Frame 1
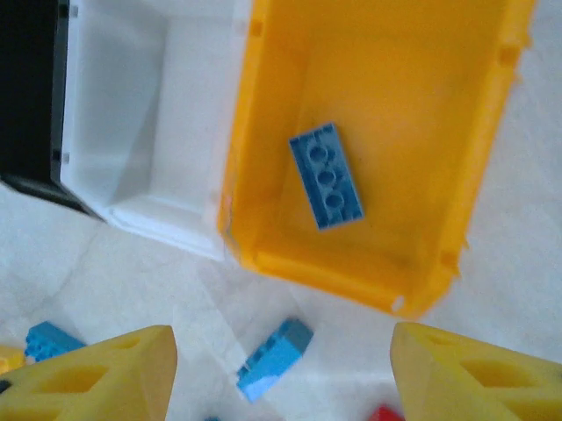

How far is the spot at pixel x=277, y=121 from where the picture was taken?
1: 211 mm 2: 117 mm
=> 1
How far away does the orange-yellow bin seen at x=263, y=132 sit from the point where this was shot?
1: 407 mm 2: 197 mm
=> 2
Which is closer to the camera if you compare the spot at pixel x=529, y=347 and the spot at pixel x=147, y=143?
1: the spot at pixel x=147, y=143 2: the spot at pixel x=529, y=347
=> 2
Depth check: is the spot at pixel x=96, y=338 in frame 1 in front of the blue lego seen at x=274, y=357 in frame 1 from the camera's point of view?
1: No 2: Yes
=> 1
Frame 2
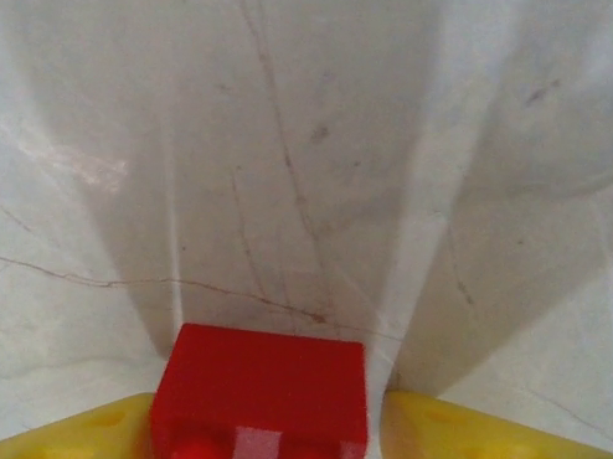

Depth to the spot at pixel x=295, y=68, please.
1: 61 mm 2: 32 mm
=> 1
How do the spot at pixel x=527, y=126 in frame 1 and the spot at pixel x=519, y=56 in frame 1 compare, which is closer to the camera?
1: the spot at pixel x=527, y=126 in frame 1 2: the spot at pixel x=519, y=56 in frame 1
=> 2
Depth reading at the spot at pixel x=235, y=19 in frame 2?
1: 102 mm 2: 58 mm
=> 2
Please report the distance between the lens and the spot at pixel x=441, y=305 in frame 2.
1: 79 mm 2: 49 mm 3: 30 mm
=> 1
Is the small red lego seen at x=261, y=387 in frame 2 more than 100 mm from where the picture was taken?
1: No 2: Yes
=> 1
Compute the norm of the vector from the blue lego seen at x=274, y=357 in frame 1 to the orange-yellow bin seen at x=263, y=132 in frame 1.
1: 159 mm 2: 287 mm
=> 1
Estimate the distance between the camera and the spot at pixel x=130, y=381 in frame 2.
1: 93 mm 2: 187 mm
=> 1
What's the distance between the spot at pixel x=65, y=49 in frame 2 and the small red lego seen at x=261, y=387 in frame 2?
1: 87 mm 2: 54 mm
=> 2
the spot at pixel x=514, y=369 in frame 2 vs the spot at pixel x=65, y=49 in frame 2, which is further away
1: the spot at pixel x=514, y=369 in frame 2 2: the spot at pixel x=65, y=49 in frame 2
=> 1
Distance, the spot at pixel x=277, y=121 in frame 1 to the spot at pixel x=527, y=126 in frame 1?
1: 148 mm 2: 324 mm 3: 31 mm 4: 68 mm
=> 1
